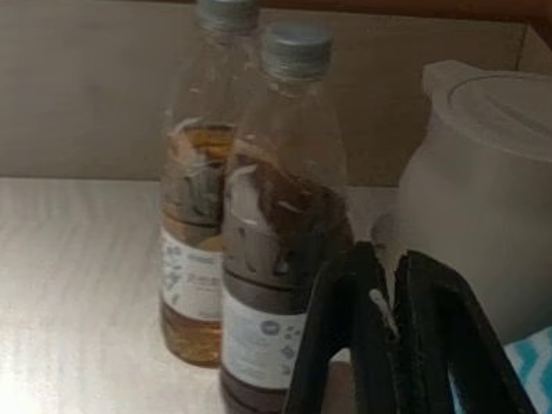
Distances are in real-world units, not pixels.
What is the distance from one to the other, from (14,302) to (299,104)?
0.936 ft

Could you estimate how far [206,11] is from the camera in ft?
1.531

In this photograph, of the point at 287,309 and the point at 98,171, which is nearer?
the point at 287,309

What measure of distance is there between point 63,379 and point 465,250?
0.842 feet

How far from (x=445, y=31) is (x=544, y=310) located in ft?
1.031

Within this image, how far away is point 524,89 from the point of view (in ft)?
1.642

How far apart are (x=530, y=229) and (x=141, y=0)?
0.373 m

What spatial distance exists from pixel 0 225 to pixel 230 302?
0.282 m

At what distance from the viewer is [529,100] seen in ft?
1.608

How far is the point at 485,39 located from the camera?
71.8 cm

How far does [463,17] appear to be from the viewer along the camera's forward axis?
724 millimetres

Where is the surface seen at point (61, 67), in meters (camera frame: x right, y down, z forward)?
(-0.162, -0.104, 0.710)

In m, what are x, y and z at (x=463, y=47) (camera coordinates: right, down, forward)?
(0.147, -0.123, 0.718)

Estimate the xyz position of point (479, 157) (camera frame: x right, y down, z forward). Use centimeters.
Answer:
(10.2, -2.4, 45.2)

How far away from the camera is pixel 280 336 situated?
47.6 centimetres

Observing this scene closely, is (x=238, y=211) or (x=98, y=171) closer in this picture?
(x=238, y=211)

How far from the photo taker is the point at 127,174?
2.494 ft

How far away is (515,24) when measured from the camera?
72.0 centimetres

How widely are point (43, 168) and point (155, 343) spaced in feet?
0.763

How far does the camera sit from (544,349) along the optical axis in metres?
0.406
